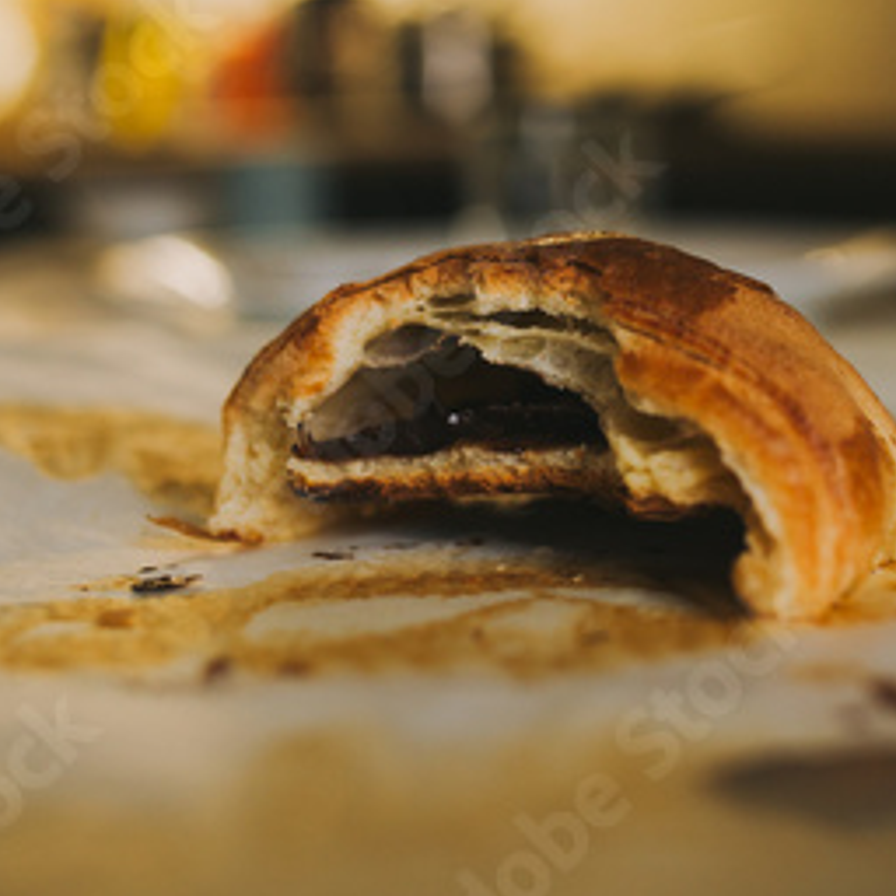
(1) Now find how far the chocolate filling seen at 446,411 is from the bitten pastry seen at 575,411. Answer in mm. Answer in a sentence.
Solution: Between the bitten pastry seen at 575,411 and the chocolate filling seen at 446,411, the distance is 18 mm.
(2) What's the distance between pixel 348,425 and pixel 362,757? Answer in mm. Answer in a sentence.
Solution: The 3D distance between pixel 348,425 and pixel 362,757 comes to 74 mm.
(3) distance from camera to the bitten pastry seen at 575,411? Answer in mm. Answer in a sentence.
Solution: The scene depth at the bitten pastry seen at 575,411 is 275 mm.
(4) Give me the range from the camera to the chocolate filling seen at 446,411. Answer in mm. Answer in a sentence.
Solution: The chocolate filling seen at 446,411 is at a depth of 278 mm.
